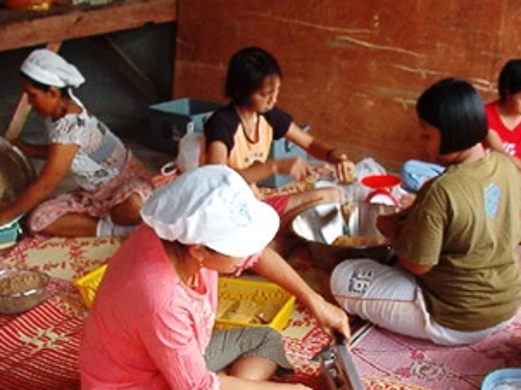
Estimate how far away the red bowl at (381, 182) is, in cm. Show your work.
Edge pixels: (360, 182), (401, 180)
Physical size ≈ 18.0 cm
Apparent size = √((401 − 360)² + (182 − 180)²) = 41 px
Focal length ≈ 790 px
Depth = focal length × physical size ÷ apparent size = 790 × 18.0 ÷ 41 = 346.8 cm
